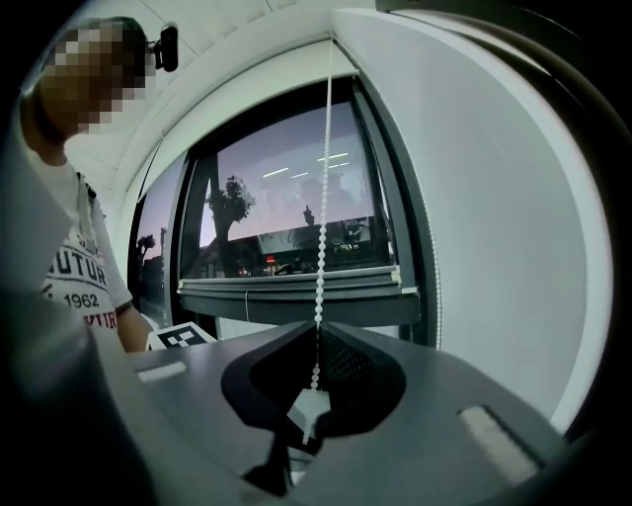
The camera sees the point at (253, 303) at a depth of 37.9 cm.
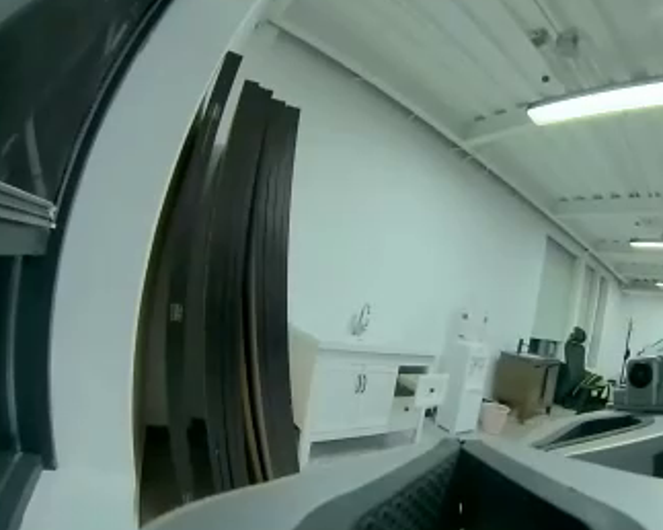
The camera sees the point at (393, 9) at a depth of 175.2 cm.
